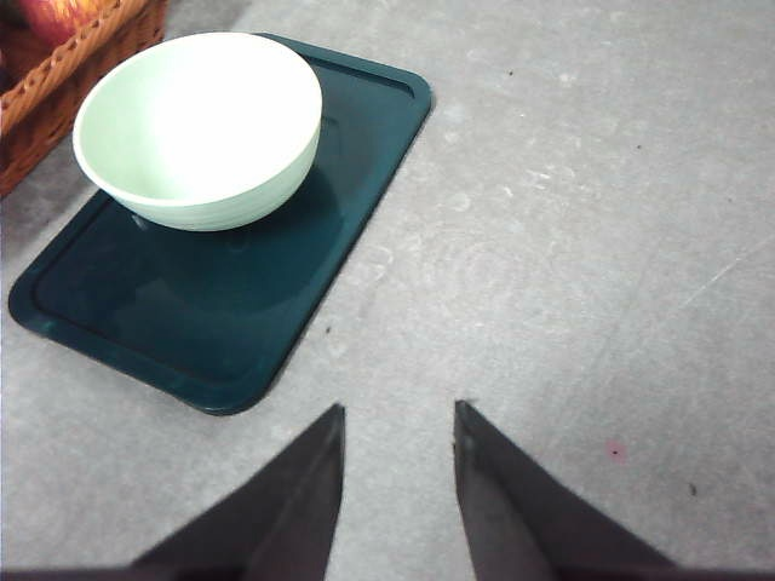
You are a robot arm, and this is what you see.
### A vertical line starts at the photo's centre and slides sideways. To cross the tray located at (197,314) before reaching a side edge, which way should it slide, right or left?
left

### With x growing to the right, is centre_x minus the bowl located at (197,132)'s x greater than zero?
yes

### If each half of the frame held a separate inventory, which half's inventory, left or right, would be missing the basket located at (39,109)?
right

